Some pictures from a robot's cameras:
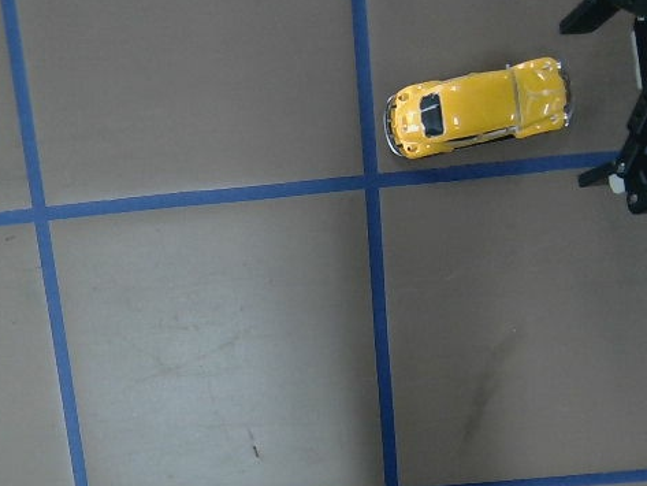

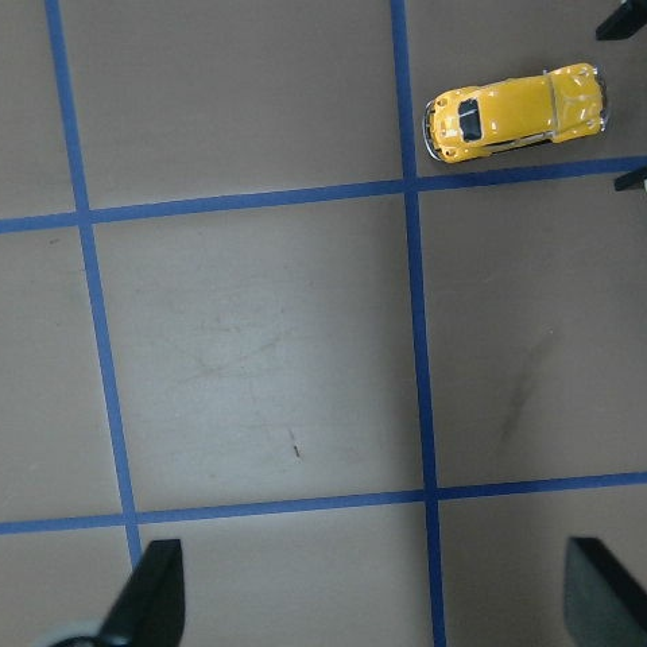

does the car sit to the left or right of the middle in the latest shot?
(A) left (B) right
B

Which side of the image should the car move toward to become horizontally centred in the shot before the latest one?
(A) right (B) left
B

